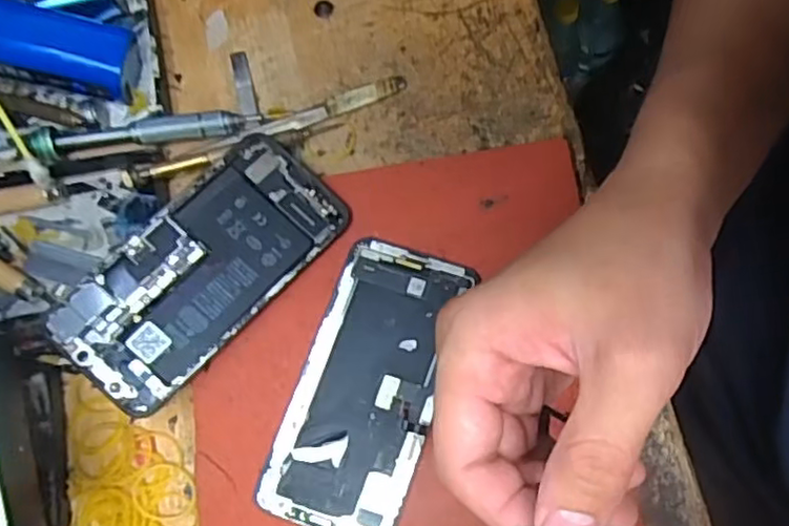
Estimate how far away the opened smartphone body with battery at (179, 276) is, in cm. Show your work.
Endpoints: (87, 377), (306, 166)
True size: about 14.9 cm
Size in pixels = sqrt((306 - 87)^2 + (377 - 166)^2) = 304 px
Focal length: about 680 px
Distance from the camera = focal length * true size / size in pixels = 680 * 14.9 / 304 = 33.3 cm
